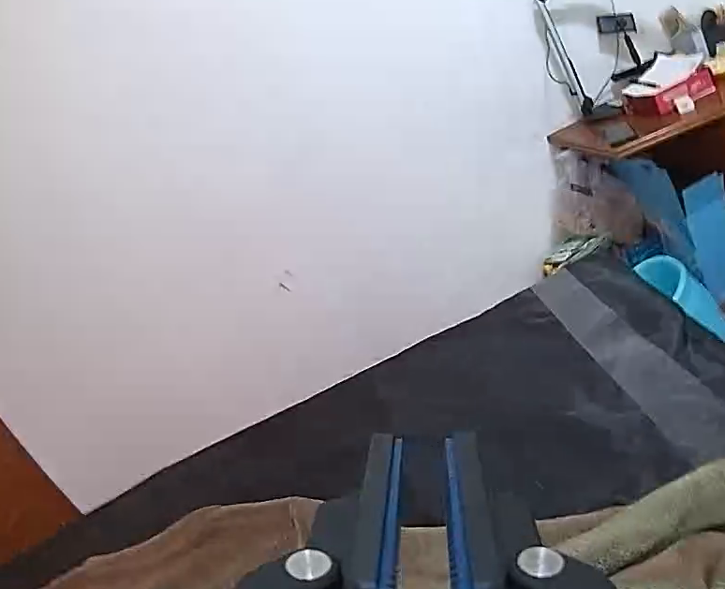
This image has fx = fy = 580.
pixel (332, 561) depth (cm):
8
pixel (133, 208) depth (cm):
161
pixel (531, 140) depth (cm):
160
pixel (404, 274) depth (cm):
171
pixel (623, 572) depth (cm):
23
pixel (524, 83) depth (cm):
154
